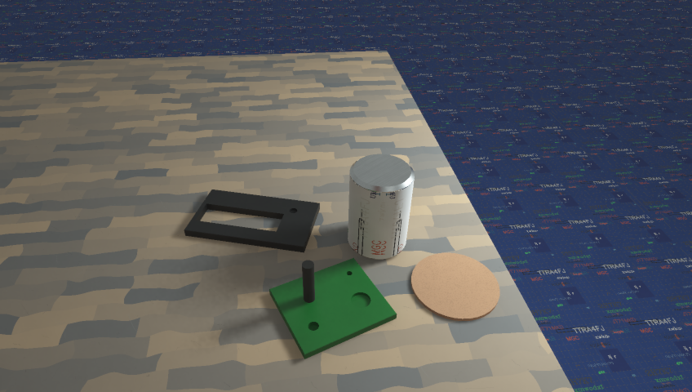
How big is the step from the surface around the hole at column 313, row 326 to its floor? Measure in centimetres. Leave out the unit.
0.6
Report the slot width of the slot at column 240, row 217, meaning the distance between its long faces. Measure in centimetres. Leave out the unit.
3.6
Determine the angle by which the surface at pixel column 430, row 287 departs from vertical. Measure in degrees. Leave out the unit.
90
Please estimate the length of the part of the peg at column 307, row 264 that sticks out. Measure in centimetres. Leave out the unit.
5.2
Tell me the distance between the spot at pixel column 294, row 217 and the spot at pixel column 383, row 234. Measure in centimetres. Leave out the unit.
13.5
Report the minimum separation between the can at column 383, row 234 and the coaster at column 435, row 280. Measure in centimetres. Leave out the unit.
2.6
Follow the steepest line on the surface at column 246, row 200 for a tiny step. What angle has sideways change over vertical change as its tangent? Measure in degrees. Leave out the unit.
90
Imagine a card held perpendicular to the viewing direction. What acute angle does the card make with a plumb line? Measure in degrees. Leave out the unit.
37
